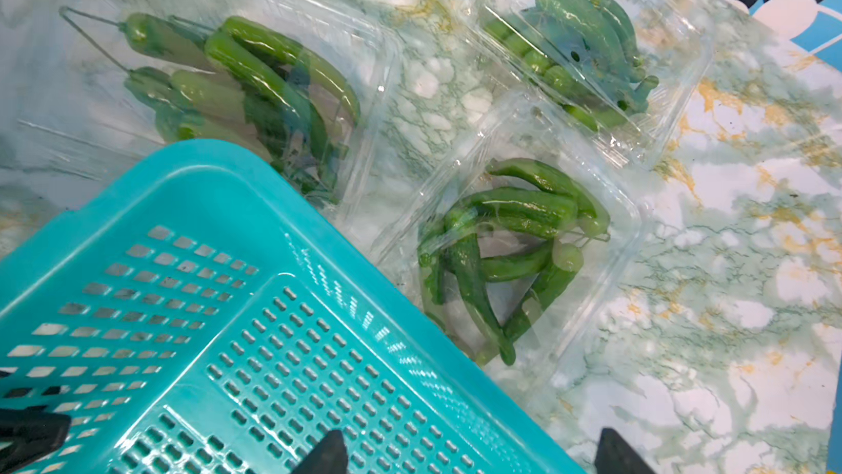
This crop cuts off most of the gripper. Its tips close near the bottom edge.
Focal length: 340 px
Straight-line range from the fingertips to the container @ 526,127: 26 cm.
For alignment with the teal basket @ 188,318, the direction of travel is left.
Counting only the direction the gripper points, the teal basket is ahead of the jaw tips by 10 cm.
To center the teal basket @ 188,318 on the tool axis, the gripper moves 16 cm left and 3 cm down.
